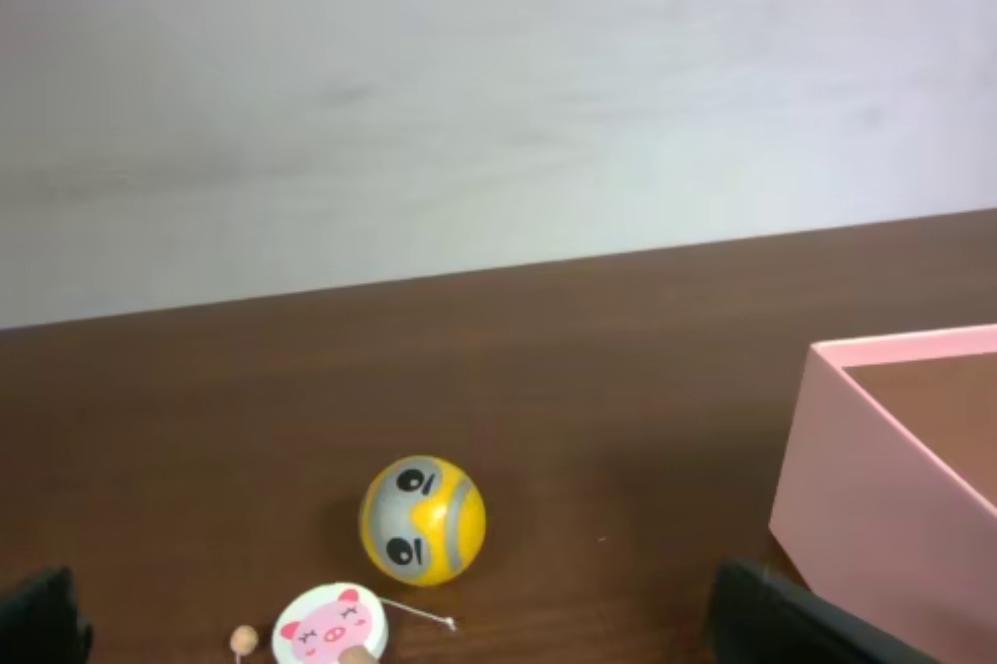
If the picture were mirrored top-to-bottom, would the yellow face ball then sit nearer the bottom edge than the pig-faced rattle drum?
=> Yes.
If a printed copy of the photo were rotated by 180 degrees once, where would the pig-faced rattle drum be, left or right?
=> Right.
